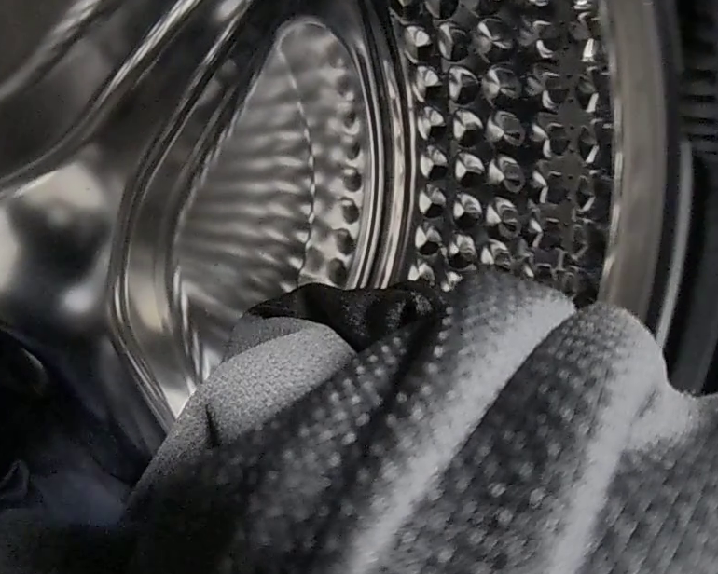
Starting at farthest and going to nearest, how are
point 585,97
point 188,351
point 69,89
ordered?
point 188,351 → point 585,97 → point 69,89

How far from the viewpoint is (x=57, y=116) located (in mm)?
186

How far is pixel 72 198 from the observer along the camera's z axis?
7.99 inches

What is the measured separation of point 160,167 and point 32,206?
0.07 metres

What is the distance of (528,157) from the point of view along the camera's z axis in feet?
0.89

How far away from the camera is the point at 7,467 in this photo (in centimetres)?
19.9

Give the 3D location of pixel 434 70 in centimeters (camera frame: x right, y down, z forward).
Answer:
(5.1, -13.5, 28.8)

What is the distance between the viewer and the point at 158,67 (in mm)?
212

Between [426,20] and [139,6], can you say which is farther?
[426,20]

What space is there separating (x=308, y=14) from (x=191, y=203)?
0.462 feet

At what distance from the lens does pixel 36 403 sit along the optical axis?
0.23 meters

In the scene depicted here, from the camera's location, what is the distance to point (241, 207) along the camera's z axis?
28.9cm

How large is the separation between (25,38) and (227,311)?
193 mm

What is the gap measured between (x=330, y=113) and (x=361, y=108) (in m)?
0.02

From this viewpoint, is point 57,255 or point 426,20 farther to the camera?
point 426,20

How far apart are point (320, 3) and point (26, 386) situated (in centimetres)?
28.8

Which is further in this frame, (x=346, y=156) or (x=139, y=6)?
(x=346, y=156)

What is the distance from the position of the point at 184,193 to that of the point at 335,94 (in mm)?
129

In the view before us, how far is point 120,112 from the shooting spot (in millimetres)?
206

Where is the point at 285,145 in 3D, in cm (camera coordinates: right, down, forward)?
(-4.6, -9.2, 30.3)

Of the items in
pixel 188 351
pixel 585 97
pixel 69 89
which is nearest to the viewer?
pixel 69 89

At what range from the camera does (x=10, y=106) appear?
0.17 m

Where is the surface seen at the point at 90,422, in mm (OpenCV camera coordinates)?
(-143, 78, 235)
